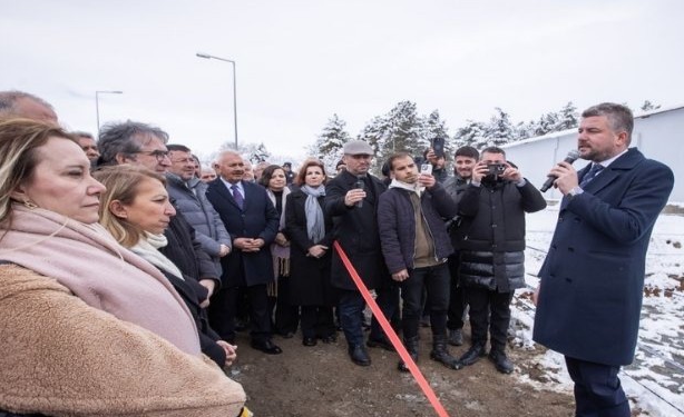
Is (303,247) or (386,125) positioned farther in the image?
(386,125)

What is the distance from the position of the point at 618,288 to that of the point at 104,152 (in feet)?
12.7

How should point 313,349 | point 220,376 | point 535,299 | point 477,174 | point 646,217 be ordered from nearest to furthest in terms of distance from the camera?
1. point 220,376
2. point 646,217
3. point 535,299
4. point 477,174
5. point 313,349

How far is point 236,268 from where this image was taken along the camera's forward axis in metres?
4.83

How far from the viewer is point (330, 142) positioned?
41579mm

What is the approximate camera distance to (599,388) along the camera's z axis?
105 inches

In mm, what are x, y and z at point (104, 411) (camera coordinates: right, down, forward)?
(-667, 574, 1158)

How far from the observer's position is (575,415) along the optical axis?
3223 mm

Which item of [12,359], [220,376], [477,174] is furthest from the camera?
[477,174]

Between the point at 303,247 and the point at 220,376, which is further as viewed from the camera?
the point at 303,247

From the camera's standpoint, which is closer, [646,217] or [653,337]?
[646,217]

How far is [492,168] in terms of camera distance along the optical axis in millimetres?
4245

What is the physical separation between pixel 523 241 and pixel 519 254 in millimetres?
162

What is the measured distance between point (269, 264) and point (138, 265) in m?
3.46

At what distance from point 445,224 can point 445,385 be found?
5.70 ft

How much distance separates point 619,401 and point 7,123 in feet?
11.6

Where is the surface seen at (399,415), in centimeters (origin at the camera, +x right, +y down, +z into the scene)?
(51, 183, 361)

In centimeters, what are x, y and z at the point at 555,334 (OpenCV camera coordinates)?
(149, 88, 286)

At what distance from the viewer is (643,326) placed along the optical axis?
5.77m

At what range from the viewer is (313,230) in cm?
525

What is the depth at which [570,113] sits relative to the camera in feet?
178

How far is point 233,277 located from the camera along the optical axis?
4791mm

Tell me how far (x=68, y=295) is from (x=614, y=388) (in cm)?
311
